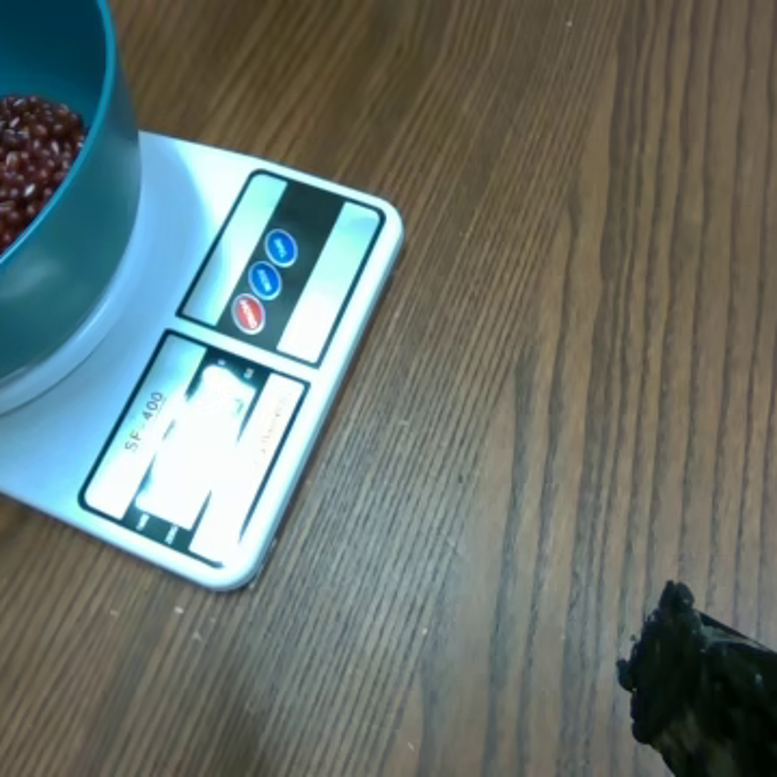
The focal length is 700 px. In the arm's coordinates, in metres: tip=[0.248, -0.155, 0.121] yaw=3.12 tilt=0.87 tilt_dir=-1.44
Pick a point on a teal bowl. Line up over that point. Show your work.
Teal bowl: pixel (7, 324)
Where the gripper would land: (393, 667)
Gap right in the picture ≈ -0.094 m
Gap up in the picture ≈ 0.083 m
Picture right, in the arm's axes = (cos(yaw), sin(yaw)) = (cos(3.12), sin(3.12)) = (-1.000, 0.022)
Picture up, in the arm's axes = (-sin(yaw), cos(yaw)) = (-0.022, -1.000)
Move = gap right · picture right + gap up · picture up = -0.094 · (-1.000, 0.022) + 0.083 · (-0.022, -1.000) = (0.092, -0.085) m
Goal = tip + move = (0.248, -0.155) + (0.092, -0.085) = (0.340, -0.240) m
Length of the move = √(0.092² + (-0.085)²) = 0.125 m
Already lined up (within 0.02 m)? 0.125 ≥ 0.02, so no
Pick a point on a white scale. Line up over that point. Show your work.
White scale: pixel (253, 370)
Where the gripper would land: (393, 667)
Gap right in the picture ≈ -0.043 m
Gap up in the picture ≈ 0.095 m
Picture right, in the arm's axes = (cos(yaw), sin(yaw)) = (cos(3.12), sin(3.12)) = (-1.000, 0.022)
Picture up, in the arm's axes = (-sin(yaw), cos(yaw)) = (-0.022, -1.000)
Move = gap right · picture right + gap up · picture up = -0.043 · (-1.000, 0.022) + 0.095 · (-0.022, -1.000) = (0.041, -0.096) m
Goal = tip + move = (0.248, -0.155) + (0.041, -0.096) = (0.289, -0.251) m
Length of the move = √(0.041² + (-0.096)²) = 0.104 m
Already lined up (within 0.02 m)? 0.104 ≥ 0.02, so no
